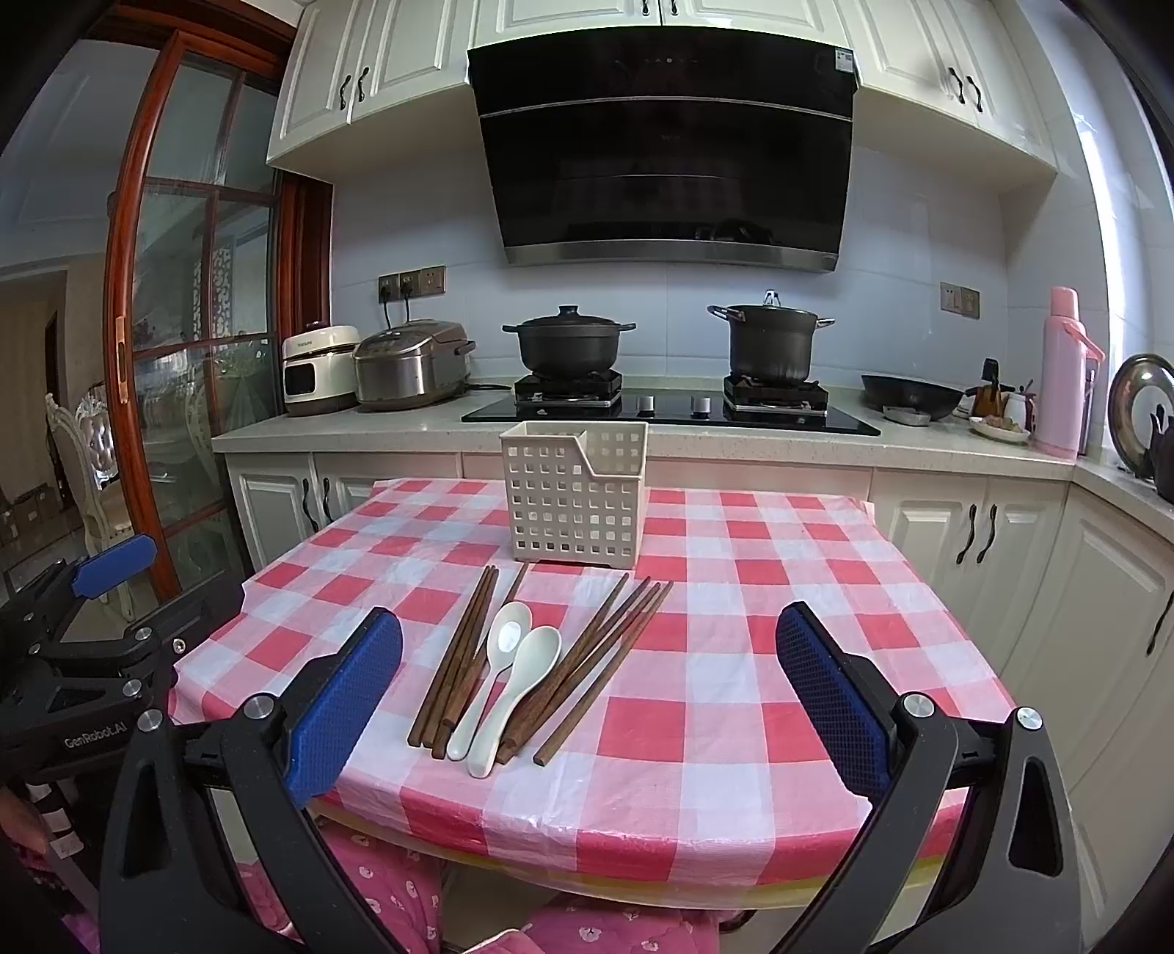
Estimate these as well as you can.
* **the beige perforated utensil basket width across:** 14.8 centimeters
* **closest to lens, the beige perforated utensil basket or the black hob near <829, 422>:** the beige perforated utensil basket
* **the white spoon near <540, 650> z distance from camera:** 34.2 centimeters
